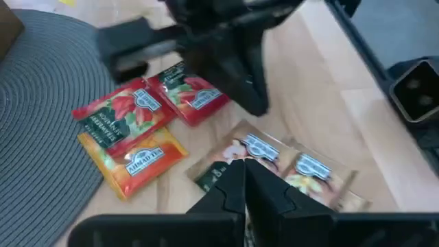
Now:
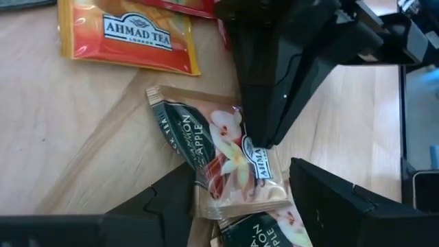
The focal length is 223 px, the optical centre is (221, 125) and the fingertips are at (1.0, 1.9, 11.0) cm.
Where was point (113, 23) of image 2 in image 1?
[131, 166]
